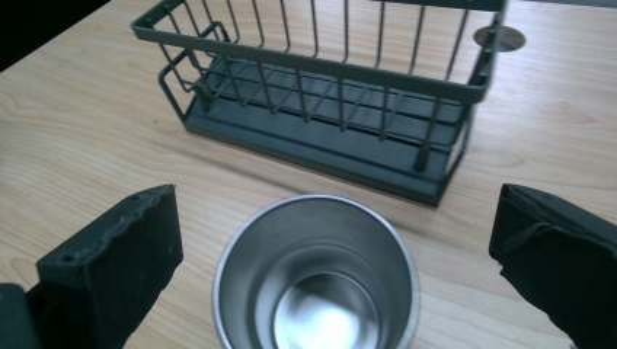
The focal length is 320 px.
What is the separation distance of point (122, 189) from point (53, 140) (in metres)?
0.119

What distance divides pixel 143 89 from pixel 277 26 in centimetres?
17.6

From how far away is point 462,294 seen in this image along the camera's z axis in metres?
0.190

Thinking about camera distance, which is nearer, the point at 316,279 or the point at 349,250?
the point at 349,250

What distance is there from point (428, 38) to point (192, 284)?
0.333m

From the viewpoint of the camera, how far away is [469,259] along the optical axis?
201mm

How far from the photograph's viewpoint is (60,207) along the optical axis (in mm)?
265

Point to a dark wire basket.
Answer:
(320,87)

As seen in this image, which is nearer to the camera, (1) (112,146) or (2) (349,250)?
(2) (349,250)

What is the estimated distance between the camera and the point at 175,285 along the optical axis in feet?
0.697

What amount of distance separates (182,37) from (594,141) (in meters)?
0.311

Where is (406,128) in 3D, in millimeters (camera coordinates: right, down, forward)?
(75, -34, 239)

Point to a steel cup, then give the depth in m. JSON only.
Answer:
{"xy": [316, 279], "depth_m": 0.193}

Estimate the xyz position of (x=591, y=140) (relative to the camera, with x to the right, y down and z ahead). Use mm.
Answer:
(219, -26, 243)

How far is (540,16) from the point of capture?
1.131 ft

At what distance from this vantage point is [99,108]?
33.7cm

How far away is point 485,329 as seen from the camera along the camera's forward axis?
178 millimetres

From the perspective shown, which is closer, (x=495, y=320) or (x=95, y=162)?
(x=495, y=320)

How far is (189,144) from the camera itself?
0.289 meters
